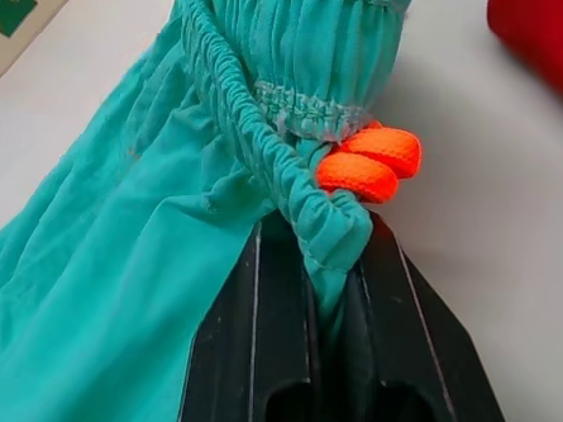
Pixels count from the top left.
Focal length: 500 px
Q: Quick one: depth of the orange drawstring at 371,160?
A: It's 0.073m away.
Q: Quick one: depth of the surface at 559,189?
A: It's 0.096m away.
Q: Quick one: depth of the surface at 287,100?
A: It's 0.078m away.
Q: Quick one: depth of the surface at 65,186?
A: It's 0.197m away.
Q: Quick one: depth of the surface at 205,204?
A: It's 0.114m away.
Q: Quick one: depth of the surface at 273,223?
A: It's 0.078m away.
